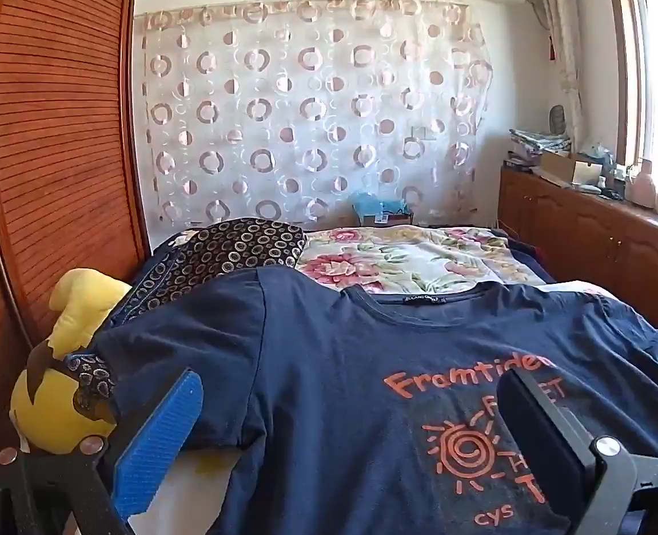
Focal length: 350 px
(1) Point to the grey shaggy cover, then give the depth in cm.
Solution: I don't see the grey shaggy cover anywhere in the frame.
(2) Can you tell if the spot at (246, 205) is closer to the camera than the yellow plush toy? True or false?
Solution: False.
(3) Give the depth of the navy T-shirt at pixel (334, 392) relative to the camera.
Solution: The camera is separated from the navy T-shirt at pixel (334, 392) by 32 cm.
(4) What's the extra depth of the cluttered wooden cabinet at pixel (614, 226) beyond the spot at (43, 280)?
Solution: The depth of the cluttered wooden cabinet at pixel (614, 226) minus the depth of the spot at (43, 280) comes out to 51 cm.
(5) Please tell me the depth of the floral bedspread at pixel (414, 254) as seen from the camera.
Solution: Measured from the camera, the floral bedspread at pixel (414, 254) is 128 cm away.
